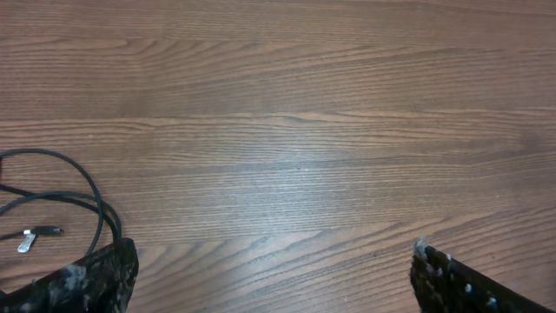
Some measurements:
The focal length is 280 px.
In this picture, the silver plug @ column 26, row 242 is left of the gripper or right? Left
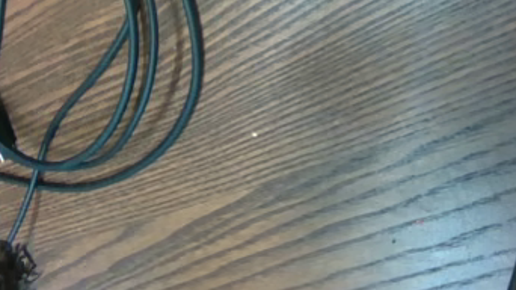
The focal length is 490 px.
In this picture, the coil @ column 61, row 20 is left of the gripper or right? Left
